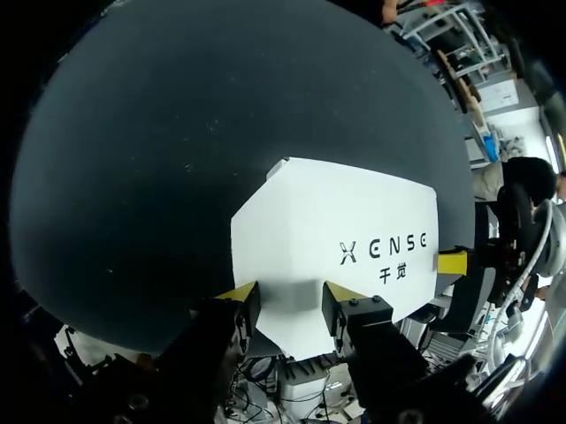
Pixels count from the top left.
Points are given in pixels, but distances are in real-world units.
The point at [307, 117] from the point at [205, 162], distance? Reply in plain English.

The point at [307, 117] and the point at [205, 162] are 4.2in apart.

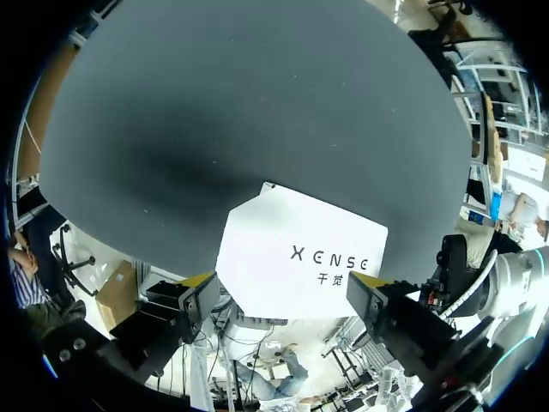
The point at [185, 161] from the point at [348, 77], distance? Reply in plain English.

The point at [185, 161] and the point at [348, 77] are 10.5in apart.

